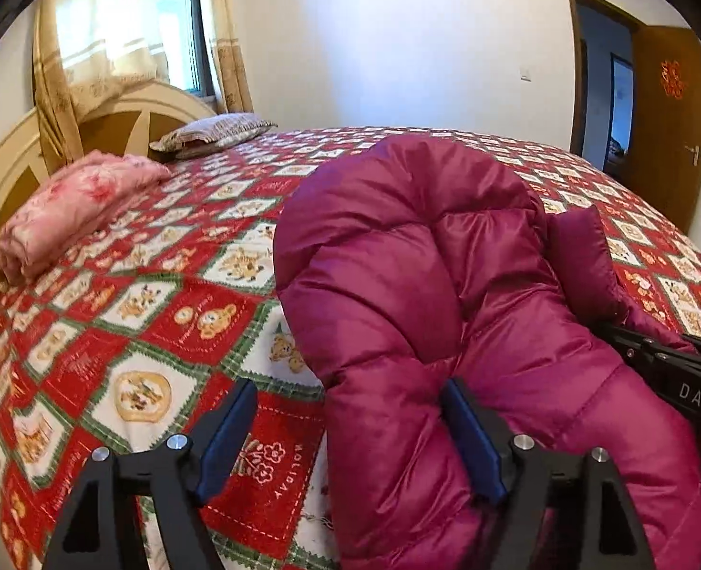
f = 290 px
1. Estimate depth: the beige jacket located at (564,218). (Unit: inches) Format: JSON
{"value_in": null}
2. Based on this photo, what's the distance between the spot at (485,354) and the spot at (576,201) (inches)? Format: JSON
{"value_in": 21.3}
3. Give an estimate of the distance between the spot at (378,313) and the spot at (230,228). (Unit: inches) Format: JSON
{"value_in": 13.2}
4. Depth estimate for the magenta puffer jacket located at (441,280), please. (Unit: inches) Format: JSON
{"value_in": 5.2}
